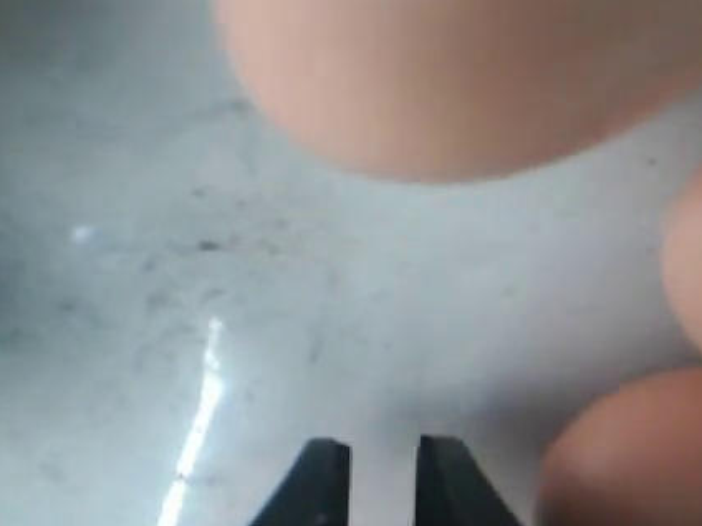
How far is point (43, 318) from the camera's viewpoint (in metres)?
0.12

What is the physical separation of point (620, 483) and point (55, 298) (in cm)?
8.3

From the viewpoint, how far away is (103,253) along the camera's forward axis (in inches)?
4.53

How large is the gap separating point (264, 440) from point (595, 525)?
5.6 centimetres

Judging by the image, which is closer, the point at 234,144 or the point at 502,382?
the point at 234,144

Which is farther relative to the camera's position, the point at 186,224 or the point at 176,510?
the point at 176,510

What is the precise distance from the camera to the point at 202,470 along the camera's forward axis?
14.0 centimetres

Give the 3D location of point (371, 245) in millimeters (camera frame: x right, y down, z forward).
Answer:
(3, -3, 118)

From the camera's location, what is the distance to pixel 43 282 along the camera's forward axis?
0.12m

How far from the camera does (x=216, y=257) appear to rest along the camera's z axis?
11.7cm

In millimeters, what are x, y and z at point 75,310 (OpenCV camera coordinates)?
(-39, 7, 120)

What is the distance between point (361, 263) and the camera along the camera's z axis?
0.393 ft

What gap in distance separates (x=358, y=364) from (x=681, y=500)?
5.1 centimetres

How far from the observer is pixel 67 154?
107 mm

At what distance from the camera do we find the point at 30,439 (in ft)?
0.43

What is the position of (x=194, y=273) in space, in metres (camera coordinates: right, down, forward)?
(-0.022, 0.002, 0.118)

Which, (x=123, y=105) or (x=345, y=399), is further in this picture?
(x=345, y=399)

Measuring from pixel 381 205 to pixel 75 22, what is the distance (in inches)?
1.76

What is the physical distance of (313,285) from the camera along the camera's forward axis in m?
0.12

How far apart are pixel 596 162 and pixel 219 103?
0.171 ft

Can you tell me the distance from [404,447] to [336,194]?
0.05 m
